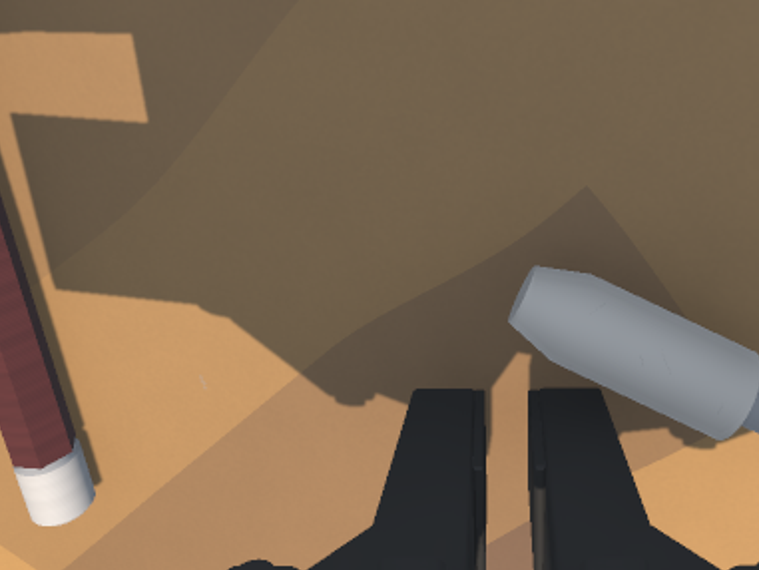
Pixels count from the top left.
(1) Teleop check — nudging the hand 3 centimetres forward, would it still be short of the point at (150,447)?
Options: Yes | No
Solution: No
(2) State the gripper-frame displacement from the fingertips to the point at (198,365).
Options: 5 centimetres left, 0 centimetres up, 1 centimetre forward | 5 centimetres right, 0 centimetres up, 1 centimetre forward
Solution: 5 centimetres left, 0 centimetres up, 1 centimetre forward
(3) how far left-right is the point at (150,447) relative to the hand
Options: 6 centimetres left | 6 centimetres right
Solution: 6 centimetres left
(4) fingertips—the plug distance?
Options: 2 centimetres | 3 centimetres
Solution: 3 centimetres
